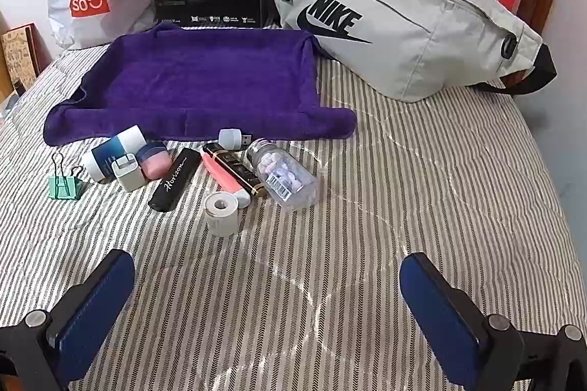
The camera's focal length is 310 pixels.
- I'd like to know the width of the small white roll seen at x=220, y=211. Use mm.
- It measures about 29mm.
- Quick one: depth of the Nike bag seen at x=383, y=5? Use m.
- The depth is 0.344m.
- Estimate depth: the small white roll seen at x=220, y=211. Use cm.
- Maybe 26.1cm.
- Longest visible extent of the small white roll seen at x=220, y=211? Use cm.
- Approximately 4.1cm.
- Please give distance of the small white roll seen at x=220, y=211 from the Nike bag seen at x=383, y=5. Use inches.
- 12.6in or so.
